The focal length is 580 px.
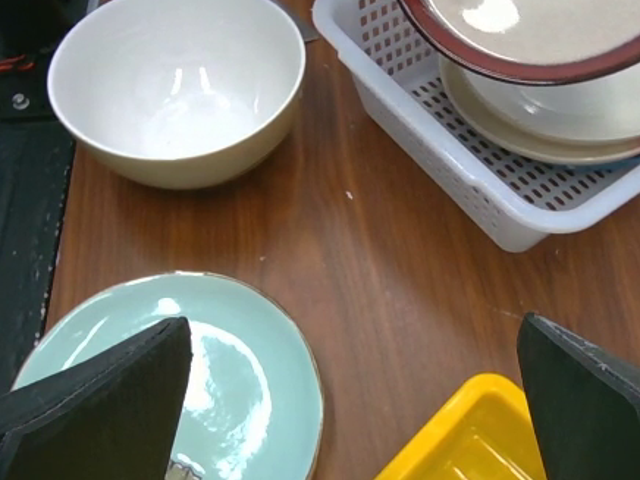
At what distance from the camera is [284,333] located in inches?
14.96

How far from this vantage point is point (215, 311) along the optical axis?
392 millimetres

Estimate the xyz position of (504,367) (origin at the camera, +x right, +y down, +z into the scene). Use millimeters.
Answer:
(127, 88, 387)

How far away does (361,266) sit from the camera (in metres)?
0.433

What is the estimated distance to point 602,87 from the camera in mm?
432

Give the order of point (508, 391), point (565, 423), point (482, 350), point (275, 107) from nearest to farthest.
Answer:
point (565, 423) < point (508, 391) < point (482, 350) < point (275, 107)

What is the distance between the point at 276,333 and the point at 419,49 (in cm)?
29.1

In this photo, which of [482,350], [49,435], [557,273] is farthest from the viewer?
[557,273]

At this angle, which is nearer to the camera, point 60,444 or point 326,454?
point 60,444

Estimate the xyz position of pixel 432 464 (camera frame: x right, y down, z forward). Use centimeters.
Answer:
(6.8, 13.5, 33.8)

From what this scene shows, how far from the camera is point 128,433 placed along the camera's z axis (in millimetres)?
110

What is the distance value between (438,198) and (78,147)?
306mm

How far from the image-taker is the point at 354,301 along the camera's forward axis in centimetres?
41.8

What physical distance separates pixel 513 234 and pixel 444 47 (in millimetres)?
136

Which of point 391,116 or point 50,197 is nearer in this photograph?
point 391,116

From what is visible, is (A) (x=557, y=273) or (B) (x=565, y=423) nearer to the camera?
(B) (x=565, y=423)

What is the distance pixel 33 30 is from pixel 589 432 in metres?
0.563

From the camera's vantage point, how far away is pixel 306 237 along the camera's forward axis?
44.9cm

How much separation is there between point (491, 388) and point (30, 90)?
46.0 cm

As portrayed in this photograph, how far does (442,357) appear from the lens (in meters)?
0.393

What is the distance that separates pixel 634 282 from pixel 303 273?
248 millimetres

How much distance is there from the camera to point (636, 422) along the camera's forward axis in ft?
0.269

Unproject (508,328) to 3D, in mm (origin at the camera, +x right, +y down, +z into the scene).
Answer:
(134, 63, 401)
